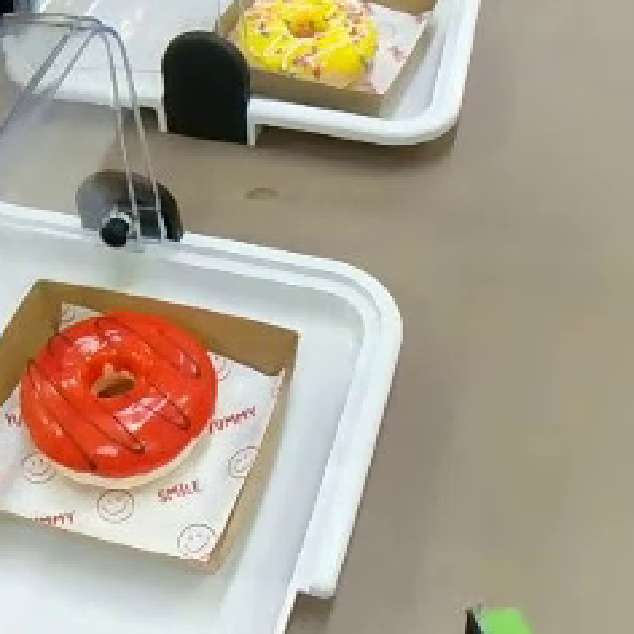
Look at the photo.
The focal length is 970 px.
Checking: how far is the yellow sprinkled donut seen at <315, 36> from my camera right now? 612 millimeters.
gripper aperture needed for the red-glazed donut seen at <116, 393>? 90 millimeters.
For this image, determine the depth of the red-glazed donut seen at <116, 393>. 459 millimeters.
